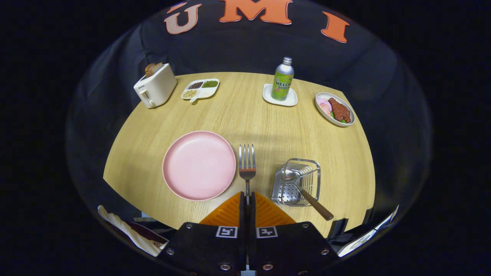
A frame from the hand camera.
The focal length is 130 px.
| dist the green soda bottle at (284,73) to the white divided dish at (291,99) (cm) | 14.0 |
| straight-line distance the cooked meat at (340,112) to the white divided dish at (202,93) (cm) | 54.5 |
